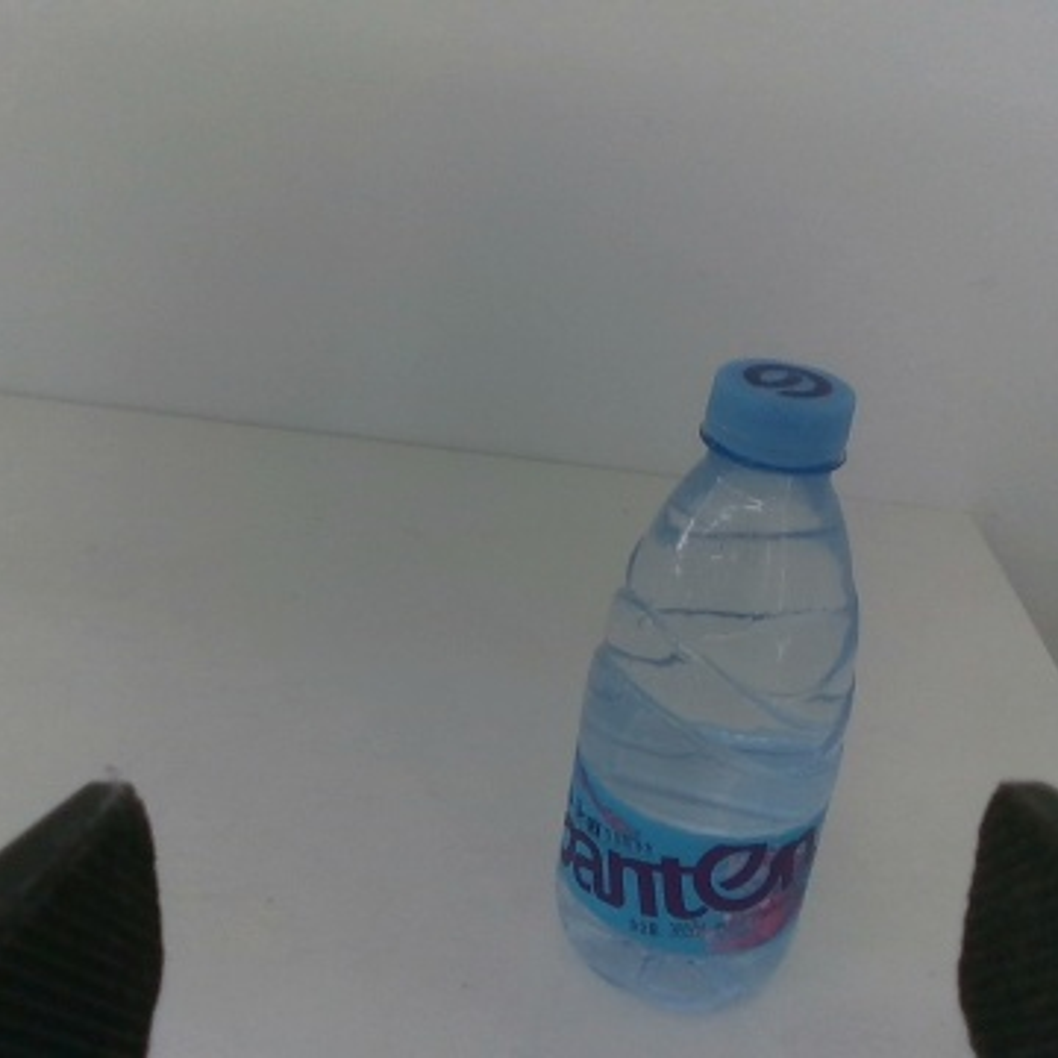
How far away does the round blue cap sit from the point where this was shot? Give it in m. -> 0.281 m
How far should the jaws open to grab the round blue cap? Give it in m. -> 0.030 m
